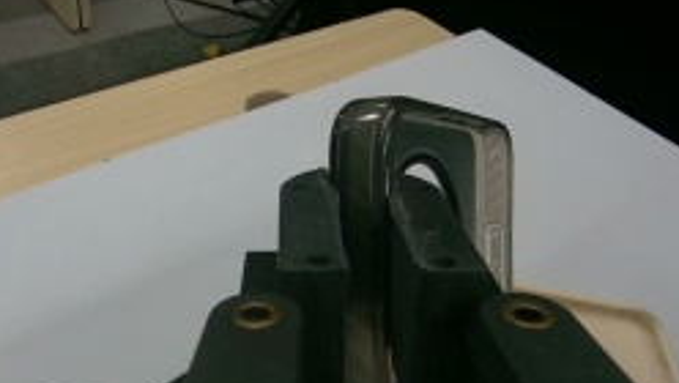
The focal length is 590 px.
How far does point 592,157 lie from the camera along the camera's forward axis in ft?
1.536

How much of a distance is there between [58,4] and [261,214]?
1.600 meters

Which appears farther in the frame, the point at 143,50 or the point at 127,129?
the point at 143,50

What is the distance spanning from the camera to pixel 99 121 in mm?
427

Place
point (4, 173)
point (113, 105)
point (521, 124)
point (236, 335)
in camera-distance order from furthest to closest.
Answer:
1. point (521, 124)
2. point (113, 105)
3. point (4, 173)
4. point (236, 335)

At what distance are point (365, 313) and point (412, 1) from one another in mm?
1367

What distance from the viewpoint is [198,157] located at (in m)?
0.390

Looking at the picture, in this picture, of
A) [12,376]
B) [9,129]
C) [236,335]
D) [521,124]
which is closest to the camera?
[236,335]

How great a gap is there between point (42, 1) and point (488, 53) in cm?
163.5

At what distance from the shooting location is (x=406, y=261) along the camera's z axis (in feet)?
0.275

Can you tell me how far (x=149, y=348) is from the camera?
0.934ft

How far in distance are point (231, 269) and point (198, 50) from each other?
4.833ft

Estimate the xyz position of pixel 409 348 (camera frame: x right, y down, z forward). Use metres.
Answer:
(0.009, 0.021, 0.082)

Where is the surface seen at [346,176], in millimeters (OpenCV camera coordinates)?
(1, -3, 108)

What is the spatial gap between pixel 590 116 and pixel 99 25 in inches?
60.74

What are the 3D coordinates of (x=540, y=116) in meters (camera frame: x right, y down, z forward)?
(0.165, -0.062, 0.499)

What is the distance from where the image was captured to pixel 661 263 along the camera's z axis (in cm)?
39.6

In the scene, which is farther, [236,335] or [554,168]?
[554,168]

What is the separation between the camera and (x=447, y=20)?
132.0 cm

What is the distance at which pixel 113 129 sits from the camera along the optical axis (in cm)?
42.5

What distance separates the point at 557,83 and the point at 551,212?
179mm

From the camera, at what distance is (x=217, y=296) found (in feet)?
1.030
